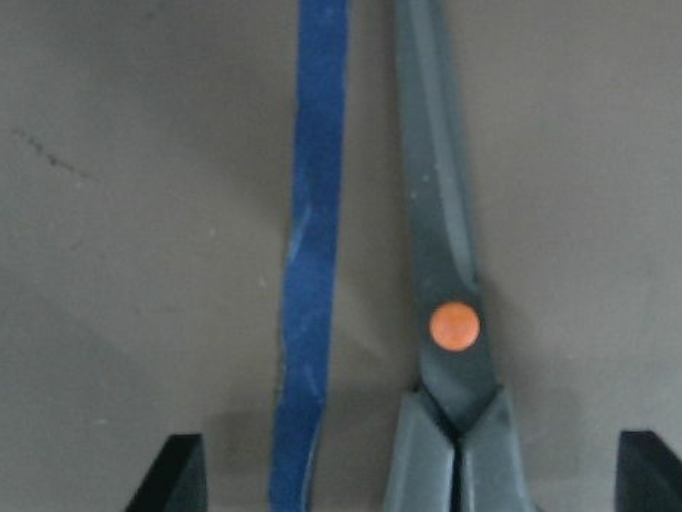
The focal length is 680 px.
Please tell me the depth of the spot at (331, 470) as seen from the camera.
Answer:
5.8 in
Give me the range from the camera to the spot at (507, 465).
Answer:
5.6 in
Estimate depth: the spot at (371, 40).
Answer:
5.3 in
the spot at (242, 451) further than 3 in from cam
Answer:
yes
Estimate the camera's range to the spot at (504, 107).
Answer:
5.5 in
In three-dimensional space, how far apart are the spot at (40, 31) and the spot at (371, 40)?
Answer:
2.5 in
